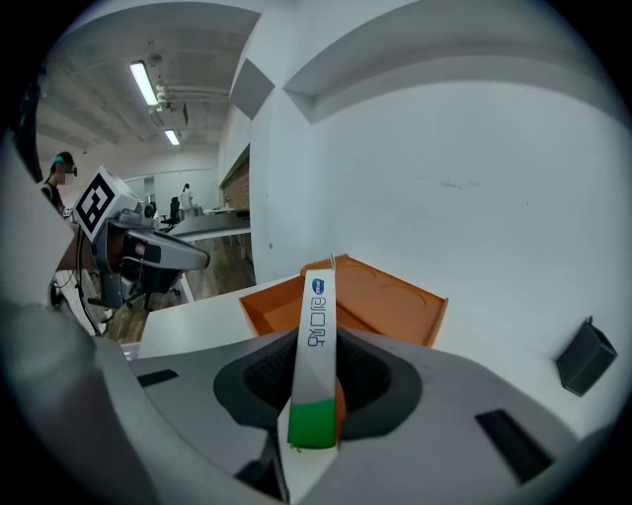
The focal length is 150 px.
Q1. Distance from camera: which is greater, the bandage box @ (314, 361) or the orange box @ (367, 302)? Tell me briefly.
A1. The orange box is further.

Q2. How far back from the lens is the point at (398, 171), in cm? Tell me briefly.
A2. It's roughly 43.8 cm from the lens.

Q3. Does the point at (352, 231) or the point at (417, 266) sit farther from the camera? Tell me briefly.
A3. The point at (352, 231), I'd say.

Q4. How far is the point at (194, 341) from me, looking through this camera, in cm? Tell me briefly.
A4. It's 23.6 cm away.

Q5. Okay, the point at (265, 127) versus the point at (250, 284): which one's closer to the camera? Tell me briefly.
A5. It looks like the point at (265, 127) is nearer.

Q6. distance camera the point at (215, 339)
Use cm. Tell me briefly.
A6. It's 25.5 cm away.

